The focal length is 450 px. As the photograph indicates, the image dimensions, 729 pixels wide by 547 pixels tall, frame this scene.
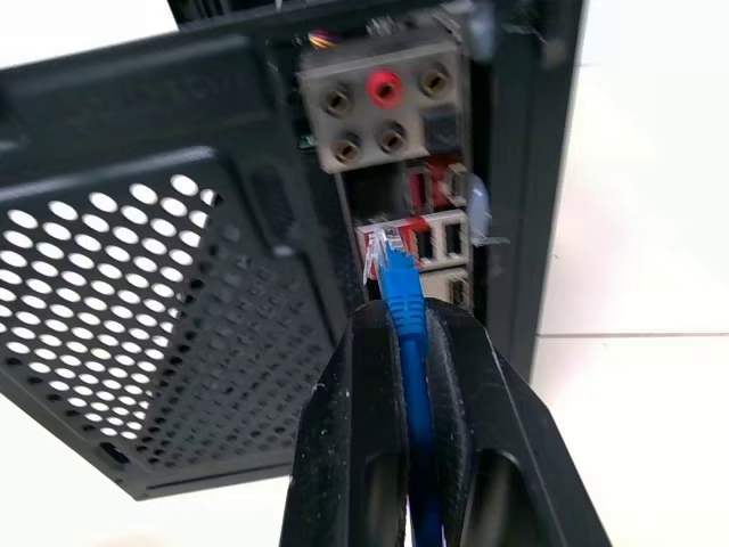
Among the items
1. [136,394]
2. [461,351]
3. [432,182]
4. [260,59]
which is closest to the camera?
[461,351]

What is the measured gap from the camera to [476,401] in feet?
0.206

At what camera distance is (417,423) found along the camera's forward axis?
7.1 centimetres

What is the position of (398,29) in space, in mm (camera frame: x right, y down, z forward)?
(9, -56, 102)

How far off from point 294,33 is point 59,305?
10.1 cm

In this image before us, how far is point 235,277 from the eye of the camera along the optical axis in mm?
130

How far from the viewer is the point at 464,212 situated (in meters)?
0.129

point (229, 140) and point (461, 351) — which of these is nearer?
point (461, 351)

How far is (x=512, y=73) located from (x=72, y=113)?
0.324 ft

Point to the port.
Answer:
(423, 243)

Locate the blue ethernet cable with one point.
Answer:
(400,298)

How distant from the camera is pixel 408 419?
0.233 ft

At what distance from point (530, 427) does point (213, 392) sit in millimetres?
130

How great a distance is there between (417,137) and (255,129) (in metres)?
0.040

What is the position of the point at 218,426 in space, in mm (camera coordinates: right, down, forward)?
(-56, 61, 178)

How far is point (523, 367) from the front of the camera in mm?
169

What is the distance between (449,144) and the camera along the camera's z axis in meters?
0.116

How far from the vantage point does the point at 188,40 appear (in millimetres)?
92

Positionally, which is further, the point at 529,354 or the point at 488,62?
the point at 529,354
